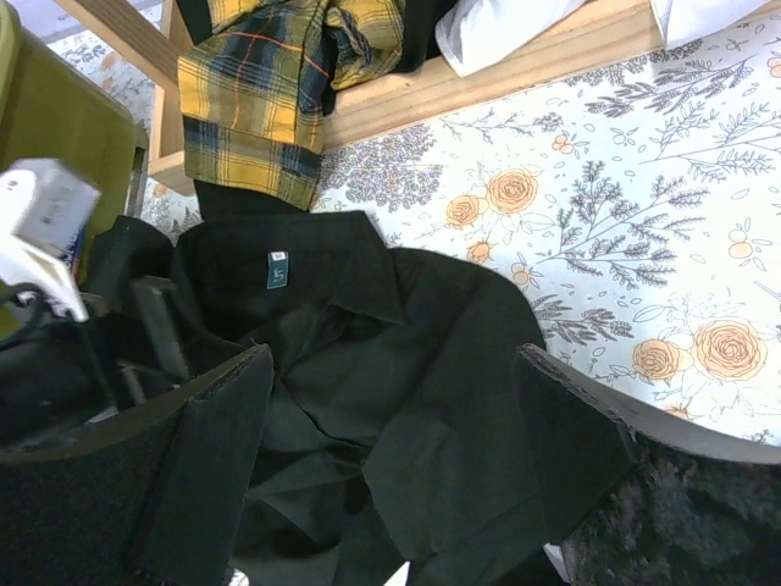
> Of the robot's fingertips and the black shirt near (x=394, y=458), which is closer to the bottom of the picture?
The black shirt near (x=394, y=458) is nearer the bottom of the picture than the robot's fingertips.
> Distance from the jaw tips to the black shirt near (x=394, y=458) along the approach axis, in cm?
2.8 centimeters ahead.
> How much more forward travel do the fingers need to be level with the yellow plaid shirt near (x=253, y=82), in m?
0.283 meters in the pointing direction.
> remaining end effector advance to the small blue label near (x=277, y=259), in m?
About 0.189 meters along the axis.
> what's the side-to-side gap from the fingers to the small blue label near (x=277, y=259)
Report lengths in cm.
It comes to 9.4 centimeters left.
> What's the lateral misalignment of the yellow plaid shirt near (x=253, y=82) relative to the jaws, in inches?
Probably 4.3 inches left.
